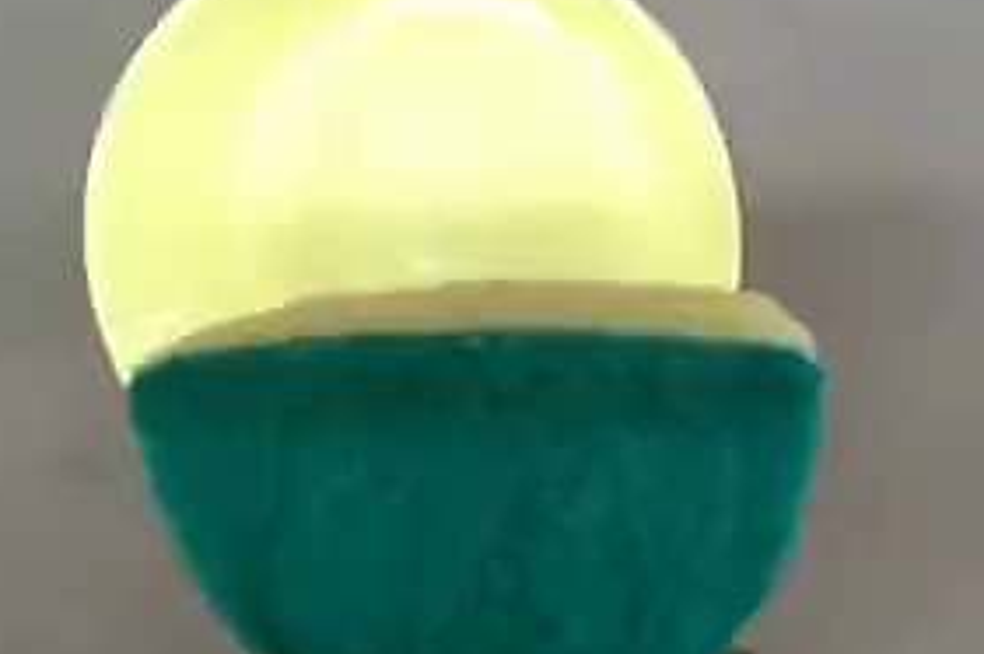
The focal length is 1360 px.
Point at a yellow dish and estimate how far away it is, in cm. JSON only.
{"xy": [393, 103], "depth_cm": 28.0}
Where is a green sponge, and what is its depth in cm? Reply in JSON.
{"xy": [488, 533], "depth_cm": 11.6}
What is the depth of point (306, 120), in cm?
28.0
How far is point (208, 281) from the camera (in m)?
0.277
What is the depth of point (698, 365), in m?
0.117
